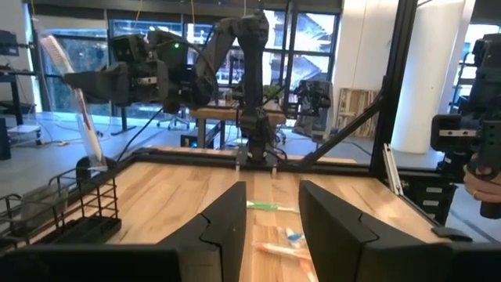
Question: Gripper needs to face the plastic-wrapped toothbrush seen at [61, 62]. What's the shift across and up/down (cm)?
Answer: left: 26; up: 4

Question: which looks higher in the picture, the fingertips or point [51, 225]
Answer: the fingertips

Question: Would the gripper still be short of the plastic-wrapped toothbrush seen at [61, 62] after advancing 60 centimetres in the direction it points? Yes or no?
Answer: no

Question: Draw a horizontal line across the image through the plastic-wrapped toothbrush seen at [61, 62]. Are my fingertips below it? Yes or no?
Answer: yes

